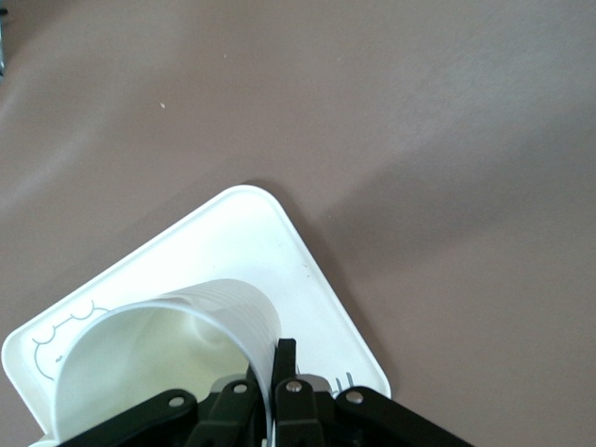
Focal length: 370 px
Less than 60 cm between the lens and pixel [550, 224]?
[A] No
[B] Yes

[B] Yes

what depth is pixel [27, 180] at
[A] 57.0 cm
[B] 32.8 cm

[B] 32.8 cm

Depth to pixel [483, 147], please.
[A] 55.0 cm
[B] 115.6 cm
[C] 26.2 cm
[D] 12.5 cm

[C] 26.2 cm

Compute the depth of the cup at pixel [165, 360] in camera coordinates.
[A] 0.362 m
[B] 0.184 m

[B] 0.184 m

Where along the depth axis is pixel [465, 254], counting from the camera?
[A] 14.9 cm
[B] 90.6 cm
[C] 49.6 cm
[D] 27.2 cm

[D] 27.2 cm

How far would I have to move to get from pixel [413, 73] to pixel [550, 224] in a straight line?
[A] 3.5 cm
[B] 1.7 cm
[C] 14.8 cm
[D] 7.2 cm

[C] 14.8 cm

